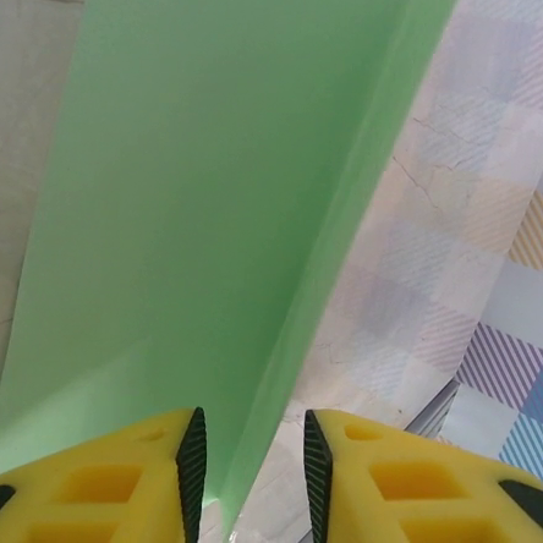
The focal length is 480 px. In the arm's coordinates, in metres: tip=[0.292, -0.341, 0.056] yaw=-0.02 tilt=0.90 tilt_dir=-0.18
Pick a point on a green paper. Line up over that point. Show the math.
Green paper: pixel (241, 87)
Going straight down, the gripper lands at: (130, 348)
Gap right in the image ≈ 0.039 m
Gap up in the image ≈ 0.052 m
Image right, in the arm's axes = (cos(yaw), sin(yaw)) = (cos(-0.02), sin(-0.02)) = (1.000, -0.020)
Image up, in the arm's axes = (-sin(yaw), cos(yaw)) = (0.020, 1.000)
Move = gap right × image right + gap up × image up = 0.039 × (1.000, -0.020) + 0.052 × (0.020, 1.000) = (0.040, 0.051) m
New position = tip + move = (0.292, -0.341) + (0.040, 0.051) = (0.332, -0.290) m
Distance to move = √(0.040² + 0.051²) = 0.065 m
Lined up before the move (within 0.02 m)? 0.065 ≥ 0.02, so no
